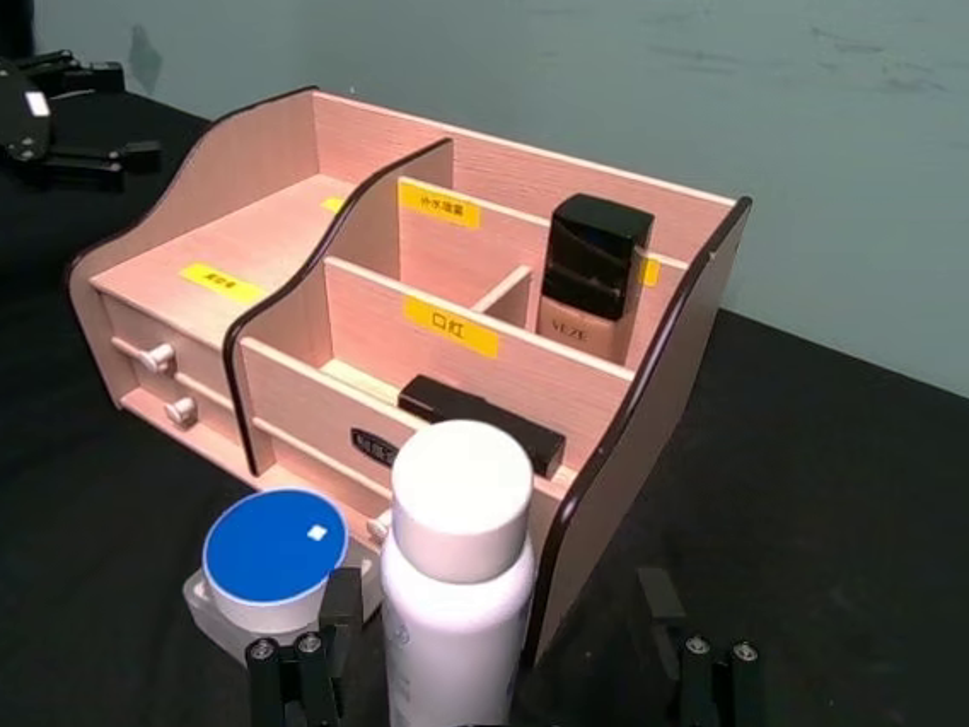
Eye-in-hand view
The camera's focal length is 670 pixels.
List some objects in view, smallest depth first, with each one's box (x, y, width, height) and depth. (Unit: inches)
1. white jar blue lid: [203, 490, 147, 143]; 9.7 in
2. clear plastic tray: [183, 541, 199, 123]; 10.0 in
3. foundation bottle black cap: [543, 193, 110, 128]; 10.6 in
4. wooden desktop organizer: [68, 89, 683, 571]; 12.6 in

